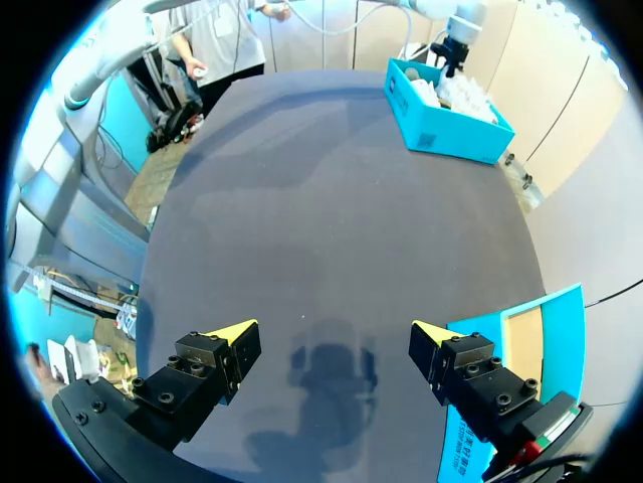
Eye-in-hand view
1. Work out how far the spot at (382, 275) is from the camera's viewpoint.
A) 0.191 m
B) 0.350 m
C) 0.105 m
B
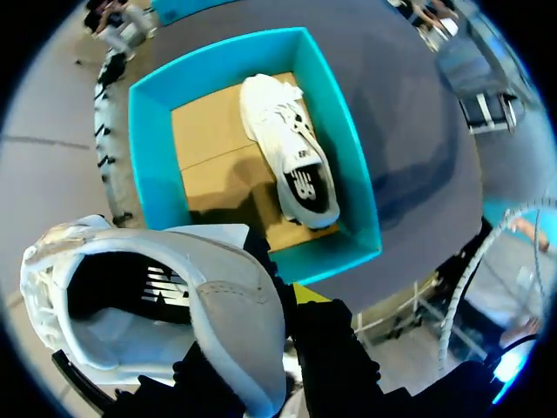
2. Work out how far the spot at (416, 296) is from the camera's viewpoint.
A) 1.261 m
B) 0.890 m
A
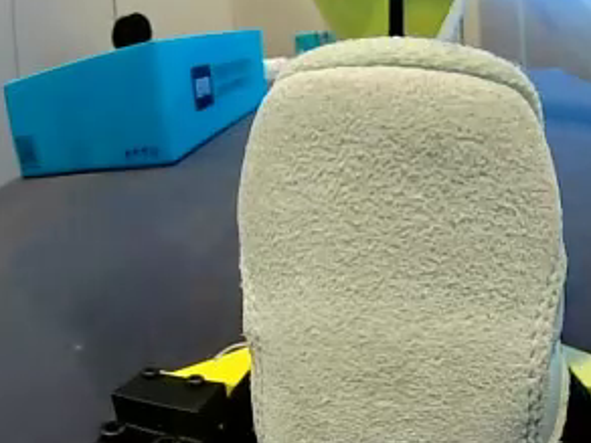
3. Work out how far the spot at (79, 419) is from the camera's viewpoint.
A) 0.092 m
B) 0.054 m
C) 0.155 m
C
